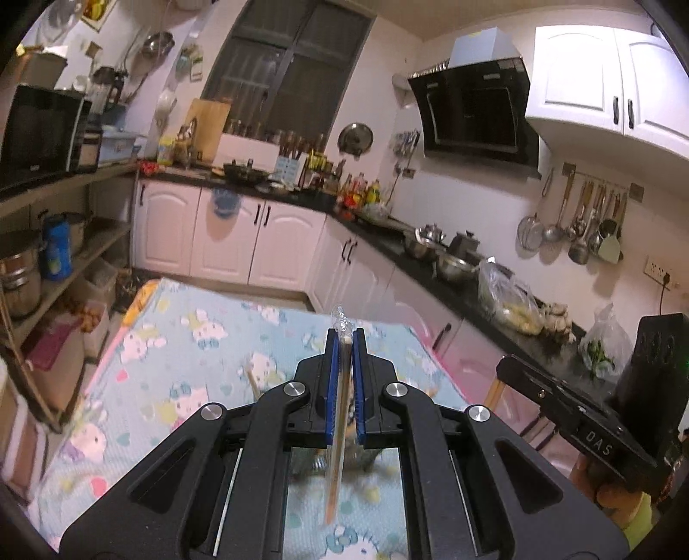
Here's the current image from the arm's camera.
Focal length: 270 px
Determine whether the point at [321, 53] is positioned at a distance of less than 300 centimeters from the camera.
Yep.
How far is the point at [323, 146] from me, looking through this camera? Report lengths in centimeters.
202.2 centimeters.
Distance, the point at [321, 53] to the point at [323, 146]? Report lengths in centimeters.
91.3 centimeters.
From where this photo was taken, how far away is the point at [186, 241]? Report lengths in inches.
55.7 inches.
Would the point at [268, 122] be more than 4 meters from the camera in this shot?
Nope.
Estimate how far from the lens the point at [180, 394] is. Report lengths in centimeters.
33.6 centimeters.
